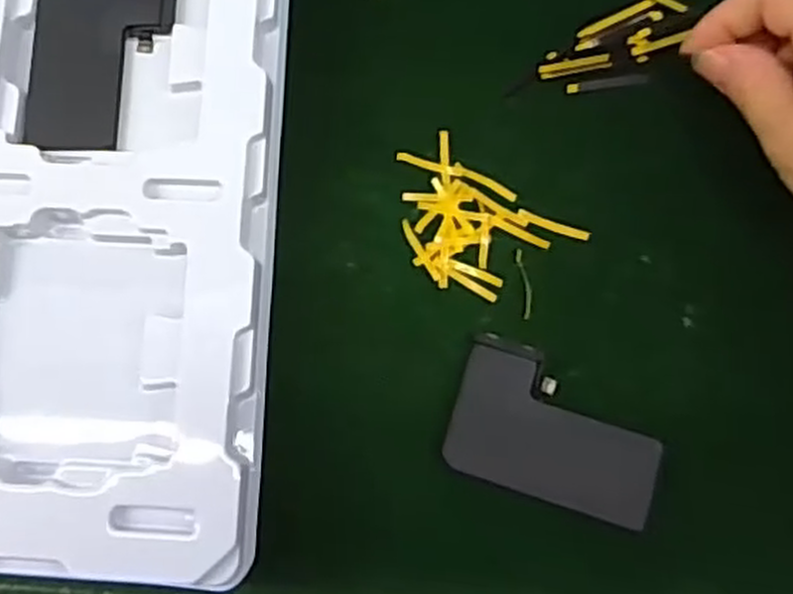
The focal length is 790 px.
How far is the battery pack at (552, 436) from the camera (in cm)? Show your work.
Edges: (455, 399), (660, 468)
Actual size ≈ 8.5 cm
Size in the image = sqrt((660 - 455)^2 + (468 - 399)^2) = 216 px
Depth = focal length * actual size / size in the image = 790 * 8.5 / 216 = 31.1 cm
